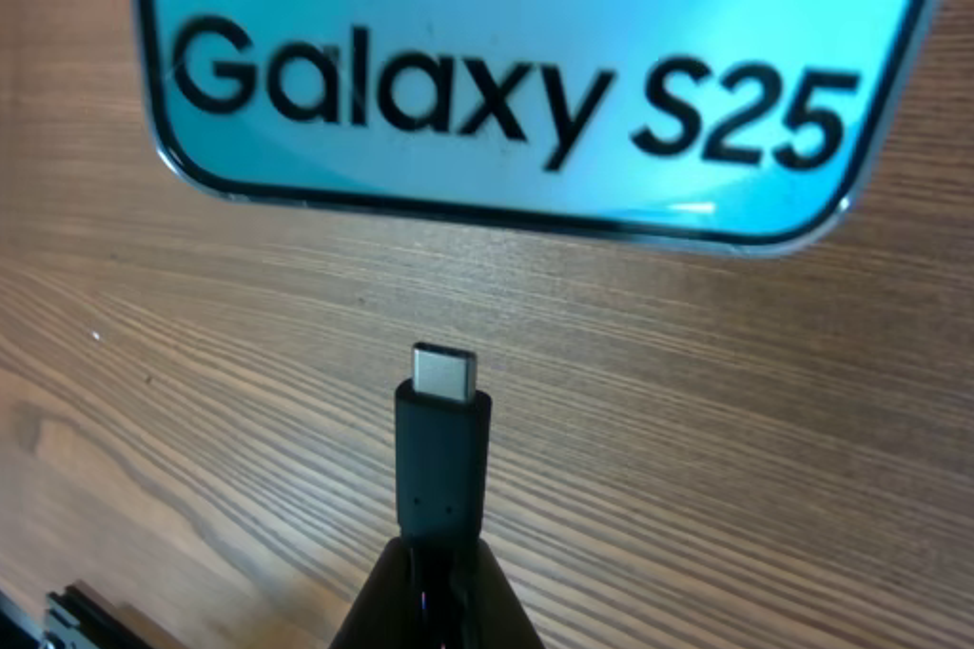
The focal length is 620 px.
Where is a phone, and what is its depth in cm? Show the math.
Location: (655, 122)
Endpoints: (153, 127), (885, 127)
Span in the image = 885 − 153 = 732 px
Actual span ≈ 6.9 cm
Depth = focal length × actual span / span in the image = 620 × 6.9 / 732 = 5.8 cm
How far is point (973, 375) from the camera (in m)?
0.19
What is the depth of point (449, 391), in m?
0.08
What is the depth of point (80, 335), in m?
0.46
